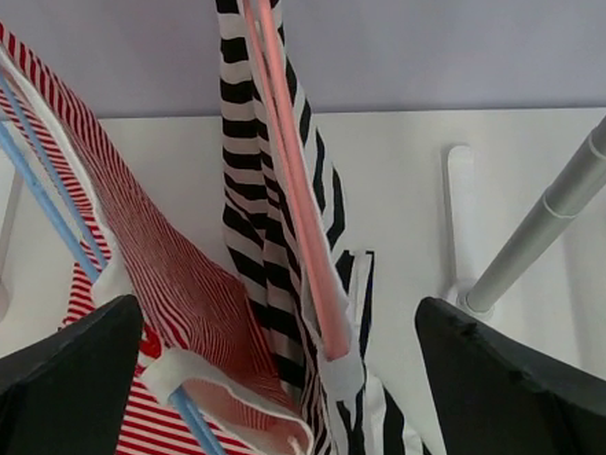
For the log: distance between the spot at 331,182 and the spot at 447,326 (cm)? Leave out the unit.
25.9
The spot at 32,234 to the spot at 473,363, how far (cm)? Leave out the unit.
59.8
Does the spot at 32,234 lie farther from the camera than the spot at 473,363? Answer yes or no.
yes
